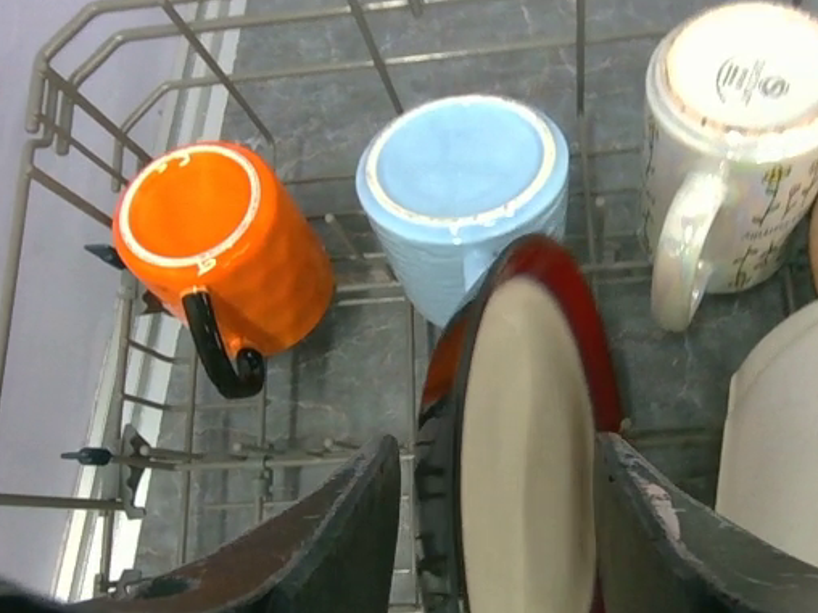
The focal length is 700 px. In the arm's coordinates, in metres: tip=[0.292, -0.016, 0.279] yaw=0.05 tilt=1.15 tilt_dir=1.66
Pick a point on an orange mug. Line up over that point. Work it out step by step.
Orange mug: at (214, 240)
Going straight down, the gripper lands at: (546, 513)
Error right in the image ≈ -0.146 m
Error up in the image ≈ 0.120 m
Image right, in the arm's axes = (cos(yaw), sin(yaw)) = (cos(0.05), sin(0.05)) = (0.999, 0.050)
Image up, in the arm's axes = (-sin(yaw), cos(yaw)) = (-0.050, 0.999)
Move = error right * image right + error up * image up = -0.146 * (0.999, 0.050) + 0.120 * (-0.050, 0.999) = (-0.152, 0.113) m
Goal = tip + move = (0.292, -0.016) + (-0.152, 0.113) = (0.140, 0.097) m
Length of the move = sqrt((-0.152)^2 + 0.113^2) = 0.189 m
Lined up before the move (within 0.02 m)? 0.189 >= 0.02, so no
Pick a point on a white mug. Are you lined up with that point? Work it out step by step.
White mug: at (751, 84)
Going straight down, the gripper lands at: (546, 513)
Error right in the image ≈ 0.095 m
Error up in the image ≈ 0.165 m
Image right, in the arm's axes = (cos(yaw), sin(yaw)) = (cos(0.05), sin(0.05)) = (0.999, 0.050)
Image up, in the arm's axes = (-sin(yaw), cos(yaw)) = (-0.050, 0.999)
Move = error right * image right + error up * image up = 0.095 * (0.999, 0.050) + 0.165 * (-0.050, 0.999) = (0.087, 0.170) m
Goal = tip + move = (0.292, -0.016) + (0.087, 0.170) = (0.379, 0.154) m
Length of the move = sqrt(0.087^2 + 0.170^2) = 0.191 m
Lined up (within 0.02 m)? 0.191 >= 0.02, so no
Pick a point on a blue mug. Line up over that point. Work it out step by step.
Blue mug: at (461, 176)
Going straight down, the gripper lands at: (546, 513)
Error right in the image ≈ -0.031 m
Error up in the image ≈ 0.149 m
Image right, in the arm's axes = (cos(yaw), sin(yaw)) = (cos(0.05), sin(0.05)) = (0.999, 0.050)
Image up, in the arm's axes = (-sin(yaw), cos(yaw)) = (-0.050, 0.999)
Move = error right * image right + error up * image up = -0.031 * (0.999, 0.050) + 0.149 * (-0.050, 0.999) = (-0.038, 0.147) m
Goal = tip + move = (0.292, -0.016) + (-0.038, 0.147) = (0.254, 0.131) m
Length of the move = sqrt((-0.038)^2 + 0.147^2) = 0.152 m
Lined up before the move (within 0.02 m)? 0.152 >= 0.02, so no
